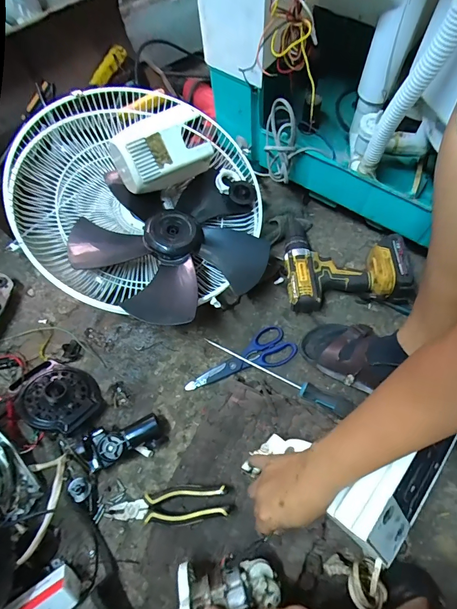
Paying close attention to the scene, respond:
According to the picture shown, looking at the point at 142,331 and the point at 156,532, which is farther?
the point at 142,331

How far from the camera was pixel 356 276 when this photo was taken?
24.96 inches

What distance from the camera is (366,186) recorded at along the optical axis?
603 mm

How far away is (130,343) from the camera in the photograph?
26.42 inches

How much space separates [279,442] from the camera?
0.499 metres

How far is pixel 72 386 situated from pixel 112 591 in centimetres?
31.4

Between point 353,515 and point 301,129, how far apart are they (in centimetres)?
71.7

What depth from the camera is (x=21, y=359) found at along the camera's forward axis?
0.663 meters

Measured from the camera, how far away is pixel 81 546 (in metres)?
0.531

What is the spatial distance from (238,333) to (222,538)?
334 mm

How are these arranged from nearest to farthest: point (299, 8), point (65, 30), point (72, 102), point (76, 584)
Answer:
point (299, 8), point (76, 584), point (72, 102), point (65, 30)

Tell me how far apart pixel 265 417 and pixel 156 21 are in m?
0.854

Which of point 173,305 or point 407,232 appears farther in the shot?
point 407,232

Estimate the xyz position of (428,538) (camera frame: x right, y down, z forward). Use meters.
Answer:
(0.306, 0.360, 0.516)

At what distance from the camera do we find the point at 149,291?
589 mm

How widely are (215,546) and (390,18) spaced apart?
791 millimetres

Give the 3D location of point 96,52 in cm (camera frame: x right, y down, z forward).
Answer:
(-26.8, -51.3, 74.4)

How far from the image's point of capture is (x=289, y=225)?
27.92 inches

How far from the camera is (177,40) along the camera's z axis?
2.688ft

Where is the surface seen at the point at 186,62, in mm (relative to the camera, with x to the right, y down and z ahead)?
(-98, -569, 853)

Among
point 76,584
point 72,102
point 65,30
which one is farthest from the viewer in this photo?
point 65,30

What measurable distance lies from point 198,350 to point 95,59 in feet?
2.090
